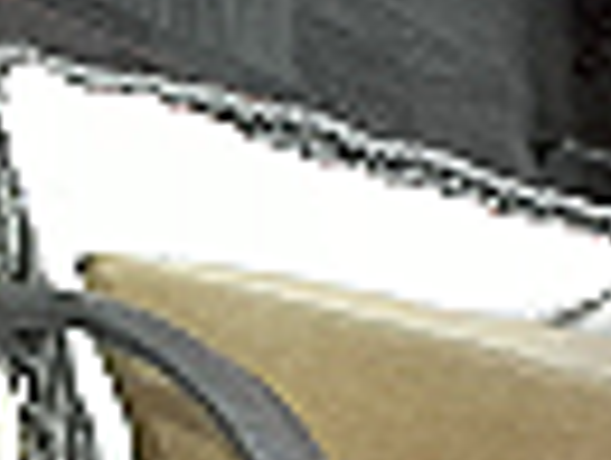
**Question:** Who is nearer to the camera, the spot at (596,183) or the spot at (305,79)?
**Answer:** spot at (305,79)

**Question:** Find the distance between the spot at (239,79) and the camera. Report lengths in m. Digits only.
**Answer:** 1.31

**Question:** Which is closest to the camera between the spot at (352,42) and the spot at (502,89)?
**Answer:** spot at (352,42)

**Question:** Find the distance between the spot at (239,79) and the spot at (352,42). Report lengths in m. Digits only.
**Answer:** 0.32

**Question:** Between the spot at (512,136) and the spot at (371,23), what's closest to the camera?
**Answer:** spot at (371,23)

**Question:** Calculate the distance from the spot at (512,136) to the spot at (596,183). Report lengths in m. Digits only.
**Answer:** 0.30

